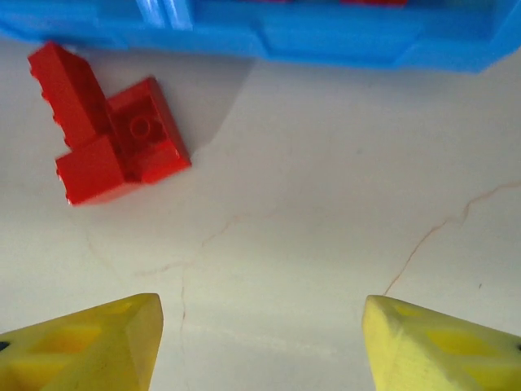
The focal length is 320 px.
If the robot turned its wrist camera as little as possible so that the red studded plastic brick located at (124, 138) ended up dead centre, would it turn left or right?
left
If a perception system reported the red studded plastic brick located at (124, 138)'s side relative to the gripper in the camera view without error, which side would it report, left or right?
left
